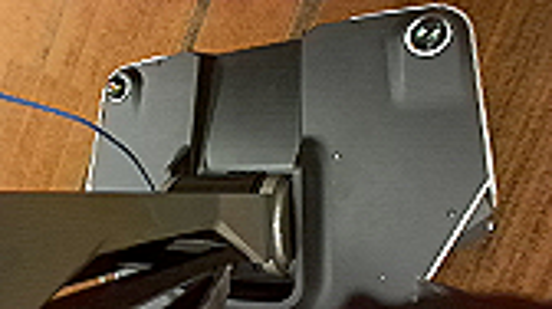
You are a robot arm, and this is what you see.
<question>I want to know how far the point at (24, 41) is from the point at (175, 83). Answer in cm. Format: JSON</question>
<answer>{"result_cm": 103.2}</answer>
<question>In this picture, how far from the camera is the point at (142, 80) (cm)? Format: JSON</question>
<answer>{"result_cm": 56.8}</answer>
<question>Say the depth of the point at (215, 96). Answer in cm. Format: JSON</question>
<answer>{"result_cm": 54.2}</answer>
